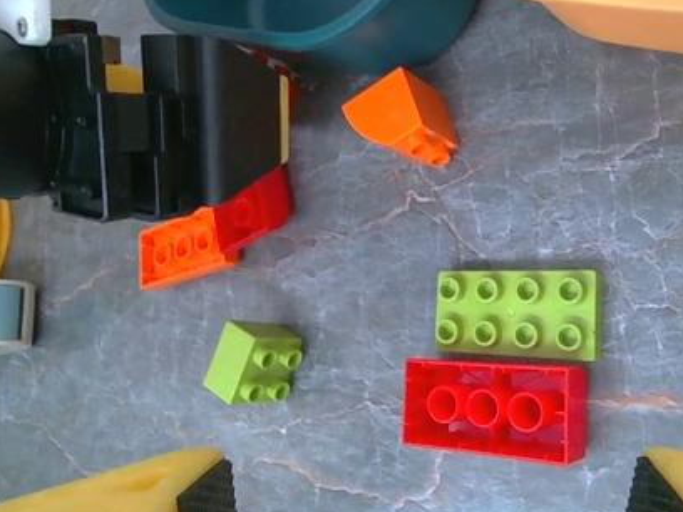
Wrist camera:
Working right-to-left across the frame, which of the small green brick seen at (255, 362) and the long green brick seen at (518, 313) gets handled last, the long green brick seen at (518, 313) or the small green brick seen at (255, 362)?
the small green brick
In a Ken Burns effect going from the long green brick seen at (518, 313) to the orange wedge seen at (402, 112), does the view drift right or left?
left
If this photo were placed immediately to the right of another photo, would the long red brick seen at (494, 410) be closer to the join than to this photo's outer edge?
no
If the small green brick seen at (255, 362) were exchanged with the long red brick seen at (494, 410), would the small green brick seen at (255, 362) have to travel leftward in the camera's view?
no
